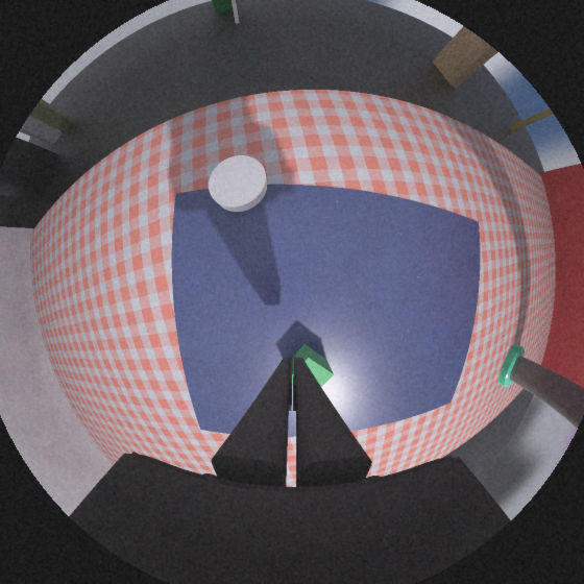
What 3D move, in the hand's own frame, puts the fingertips on the cap (metres)? Use a full sentence. Answer: To touch the cap, the robot must shift its gripper 0.044 m left, 0.136 m up and 0.025 m forward.
Compute the left/right, up/down and forward/back components of the move to the spot at column 136, row 195, in the hand frame. In metres, please. Use a full sentence. Answer: For the jaws to reach the spot at column 136, row 195, they need to travel 0.167 m left, 0.151 m up and 0.034 m forward.
how much further does the gripper need to advance to be level with the block
In metres, please. Use a full sentence. Answer: To be level with the block, the gripper must still advance 0.022 m.
how far do the fingers have to go forward to get to the spot at column 358, row 309
In metres, please. Use a full sentence. Answer: The forward distance from the fingertips along the gripper's axis to the spot at column 358, row 309 is 0.050 m.
Distance of the spot at column 457, row 275 from the gripper fingertips (metres)? Reply in plain English. Answer: Straight-line range from the fingertips to the spot at column 457, row 275: 0.209 m.
Tell me whether the block is left or right of the end effector. Use a full sentence. Answer: The block lies to the gripper's right.
What's the image-vertical offset of the spot at column 358, row 309 from the gripper's line in the wrist camera (metres)? Use a full sentence. Answer: In the wrist view, the vertical jog that puts the tool tip in line with the spot at column 358, row 309 is 0.031 m up.
Looking at the image, how far left or right of the fingertips is the spot at column 358, row 309 (metres)? Use a full sentence. Answer: The left/right displacement of the spot at column 358, row 309 relative to the tool tip is 0.059 m right.
